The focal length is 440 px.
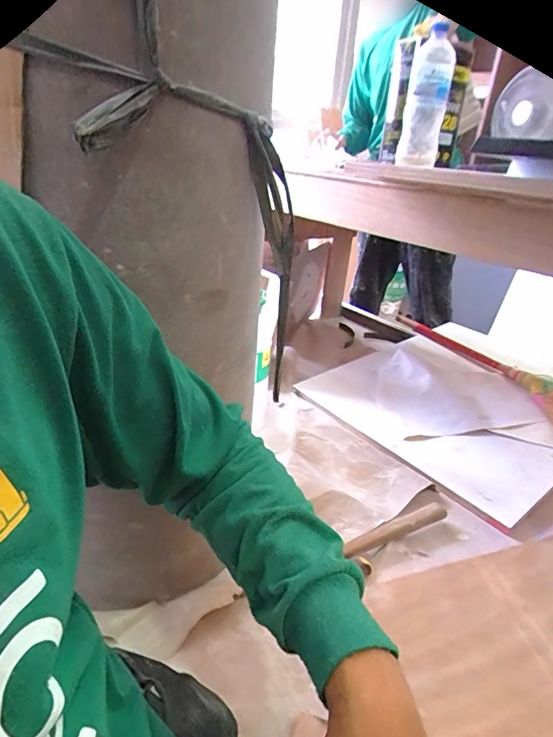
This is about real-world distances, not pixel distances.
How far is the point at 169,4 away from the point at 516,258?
1.919ft

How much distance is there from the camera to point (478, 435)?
102.1cm

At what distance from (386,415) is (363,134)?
1.132m

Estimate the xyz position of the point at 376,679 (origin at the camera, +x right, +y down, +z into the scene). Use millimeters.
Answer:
(56, 174, 247)

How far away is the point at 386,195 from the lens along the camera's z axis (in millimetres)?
798

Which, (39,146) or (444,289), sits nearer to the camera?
(39,146)

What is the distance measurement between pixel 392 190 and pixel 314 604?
704 mm

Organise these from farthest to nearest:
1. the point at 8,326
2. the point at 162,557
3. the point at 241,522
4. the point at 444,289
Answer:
1. the point at 444,289
2. the point at 162,557
3. the point at 241,522
4. the point at 8,326

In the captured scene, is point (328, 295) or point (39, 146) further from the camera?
point (328, 295)

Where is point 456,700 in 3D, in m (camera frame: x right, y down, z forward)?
(0.190, 0.350, 0.466)

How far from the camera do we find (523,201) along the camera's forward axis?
0.614m

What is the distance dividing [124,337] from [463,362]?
1.237 meters

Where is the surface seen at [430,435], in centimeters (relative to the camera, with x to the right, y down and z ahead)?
(35.0, 15.1, 100.2)

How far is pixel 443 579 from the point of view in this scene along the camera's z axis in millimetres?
573

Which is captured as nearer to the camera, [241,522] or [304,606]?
[304,606]

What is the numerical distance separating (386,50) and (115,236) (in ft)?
4.801

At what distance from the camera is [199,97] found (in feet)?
1.207

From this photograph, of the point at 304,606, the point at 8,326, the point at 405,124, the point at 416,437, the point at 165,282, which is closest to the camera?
the point at 8,326

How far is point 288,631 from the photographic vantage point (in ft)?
0.973

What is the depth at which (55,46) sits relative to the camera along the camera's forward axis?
320mm

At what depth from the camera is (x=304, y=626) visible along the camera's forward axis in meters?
0.282

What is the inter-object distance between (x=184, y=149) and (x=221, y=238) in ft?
0.285

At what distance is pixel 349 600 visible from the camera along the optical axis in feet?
0.948
